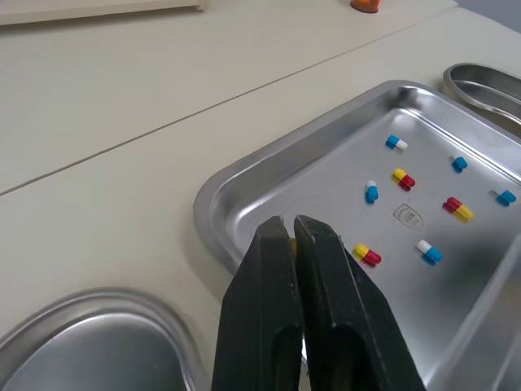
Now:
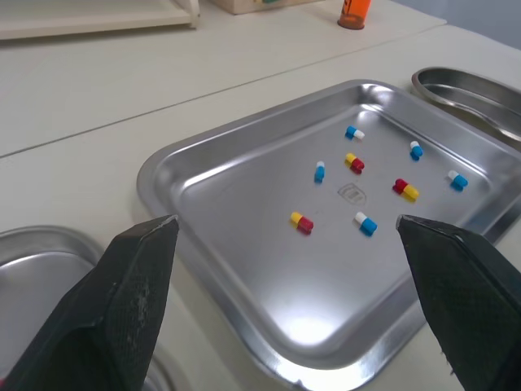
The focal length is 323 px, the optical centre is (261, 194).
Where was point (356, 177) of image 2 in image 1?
[407, 196]
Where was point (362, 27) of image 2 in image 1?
[376, 10]
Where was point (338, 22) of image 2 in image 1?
[351, 4]
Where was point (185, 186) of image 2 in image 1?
[239, 218]
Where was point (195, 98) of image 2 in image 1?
[223, 102]
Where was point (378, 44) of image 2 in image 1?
[397, 31]
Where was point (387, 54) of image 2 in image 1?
[408, 44]
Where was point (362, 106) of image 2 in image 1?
[399, 110]
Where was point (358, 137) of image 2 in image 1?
[401, 147]
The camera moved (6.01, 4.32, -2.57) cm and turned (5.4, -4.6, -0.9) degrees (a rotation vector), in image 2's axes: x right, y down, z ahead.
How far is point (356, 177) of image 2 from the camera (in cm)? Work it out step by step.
In image 1: (407, 196)
Lens distortion: small
With the camera's turn undone = (407, 196) rotated by (-5.4, 4.6, 0.9) degrees = (440, 230)
Disparity in x = 440 - 356 = 84 px
Pixels from centre = 440 - 261 = 179 px
Depth = (focal length * move right - pixels from centre * move ahead) / disparity = (323 * 6.01 - 179 * (-2.57)) / 84 = (1941.23 - (-460.03)) / 84 = 2401.26 / 84 = 28.6 cm
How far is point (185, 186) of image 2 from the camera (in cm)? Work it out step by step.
In image 1: (239, 218)
Lens distortion: small
With the camera's turn undone = (239, 218) rotated by (-5.4, 4.6, 0.9) degrees = (264, 249)
Disparity in x = 264 - 185 = 79 px
Pixels from centre = 264 - 261 = 3 px
Depth = (focal length * move right - pixels from centre * move ahead) / disparity = (323 * 6.01 - 3 * (-2.57)) / 79 = (1941.23 - (-7.71)) / 79 = 1948.94 / 79 = 24.7 cm
